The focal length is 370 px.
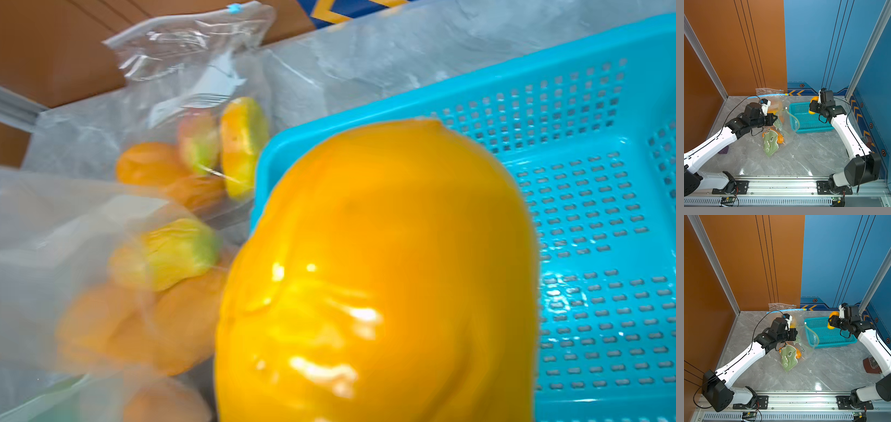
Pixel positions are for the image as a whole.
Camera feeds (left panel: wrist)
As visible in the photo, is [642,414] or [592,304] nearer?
[642,414]

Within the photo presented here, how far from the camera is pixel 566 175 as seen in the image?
307mm

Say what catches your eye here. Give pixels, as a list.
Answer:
- glossy yellow-orange mango (376, 300)

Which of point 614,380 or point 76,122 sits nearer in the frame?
point 614,380

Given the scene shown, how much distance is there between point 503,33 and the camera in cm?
36.6

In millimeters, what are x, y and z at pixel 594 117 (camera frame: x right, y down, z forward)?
(217, -73, 282)

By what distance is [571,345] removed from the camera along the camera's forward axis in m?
0.285

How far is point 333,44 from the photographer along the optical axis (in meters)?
0.464

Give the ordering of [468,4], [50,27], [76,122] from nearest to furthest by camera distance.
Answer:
[468,4] → [50,27] → [76,122]

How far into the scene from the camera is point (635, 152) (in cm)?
28.6

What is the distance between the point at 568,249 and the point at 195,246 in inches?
12.97

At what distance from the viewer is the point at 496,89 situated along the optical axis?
0.260m

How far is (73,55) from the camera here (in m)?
0.590

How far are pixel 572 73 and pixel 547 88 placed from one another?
1.9cm

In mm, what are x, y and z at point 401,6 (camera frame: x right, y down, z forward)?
(83, -247, 442)

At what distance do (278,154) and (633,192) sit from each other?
0.304 m

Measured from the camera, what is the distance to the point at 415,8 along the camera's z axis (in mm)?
421

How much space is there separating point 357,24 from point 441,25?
0.376 ft
